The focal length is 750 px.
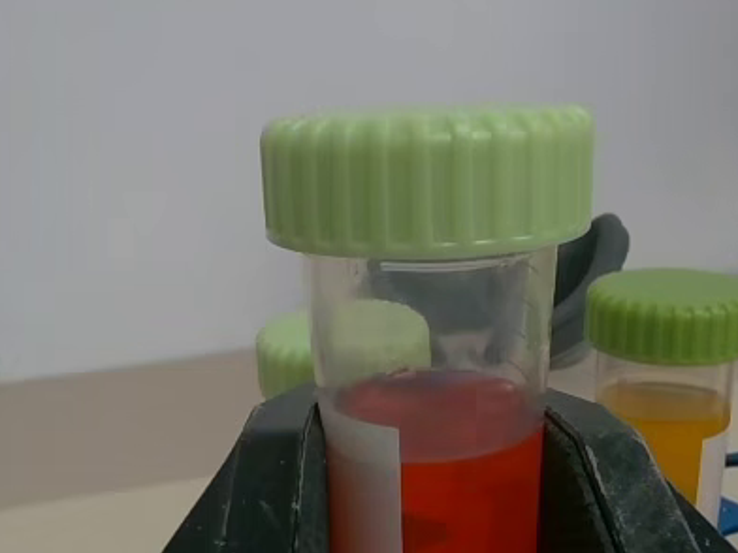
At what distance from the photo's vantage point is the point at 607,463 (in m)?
0.07

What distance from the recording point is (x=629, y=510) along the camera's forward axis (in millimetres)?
64

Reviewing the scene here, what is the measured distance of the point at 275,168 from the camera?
0.226 feet

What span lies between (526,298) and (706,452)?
0.11 m

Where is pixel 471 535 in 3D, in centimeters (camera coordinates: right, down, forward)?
(1.0, 2.6, 7.4)

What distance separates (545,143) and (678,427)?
112mm

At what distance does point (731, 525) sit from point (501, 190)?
17.3 cm

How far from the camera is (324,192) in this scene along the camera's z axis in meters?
0.07

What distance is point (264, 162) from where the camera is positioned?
0.235ft

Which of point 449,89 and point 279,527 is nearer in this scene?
point 279,527

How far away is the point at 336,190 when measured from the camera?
6.5 centimetres

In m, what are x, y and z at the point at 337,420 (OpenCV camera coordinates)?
(-0.003, 0.015, 0.076)

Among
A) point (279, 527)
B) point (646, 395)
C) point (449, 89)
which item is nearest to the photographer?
point (279, 527)

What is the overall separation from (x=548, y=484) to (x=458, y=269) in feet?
0.09

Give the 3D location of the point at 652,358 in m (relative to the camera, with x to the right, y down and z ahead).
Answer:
(0.057, 0.017, 0.151)

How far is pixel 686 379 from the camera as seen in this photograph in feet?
0.50

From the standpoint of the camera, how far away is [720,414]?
0.16m

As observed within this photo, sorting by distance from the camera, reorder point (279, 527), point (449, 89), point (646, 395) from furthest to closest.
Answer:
point (449, 89) → point (646, 395) → point (279, 527)

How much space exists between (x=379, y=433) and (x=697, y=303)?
0.10 metres

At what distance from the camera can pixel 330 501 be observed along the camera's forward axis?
0.263 ft

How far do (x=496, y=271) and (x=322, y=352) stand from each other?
0.02 meters

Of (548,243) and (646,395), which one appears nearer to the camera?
(548,243)
